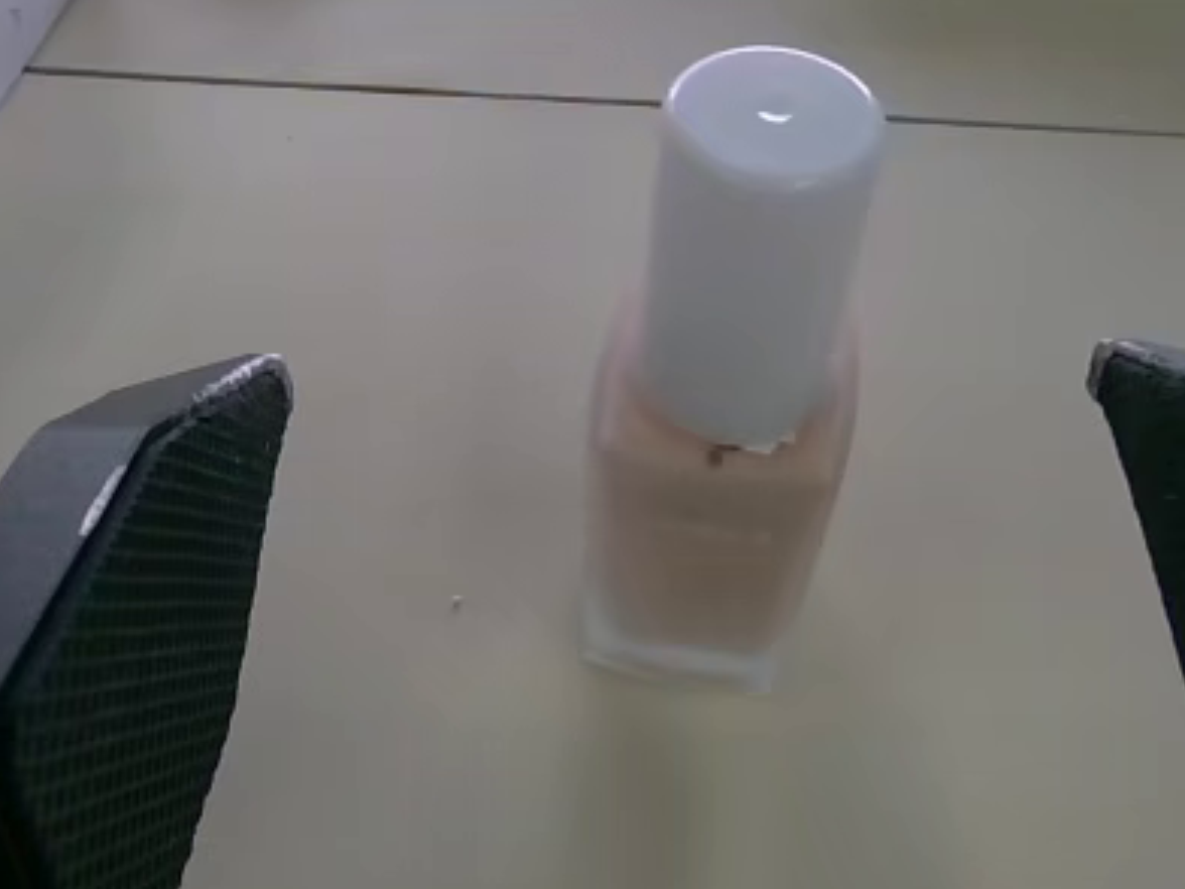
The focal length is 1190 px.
The overall length of the white round cap seen at (775, 137) works out to 5 cm.
The true width of the beige bottle is 3 cm.
A straight line from the white round cap seen at (775, 137) to the beige bottle seen at (730, 373) would be 3 cm long.
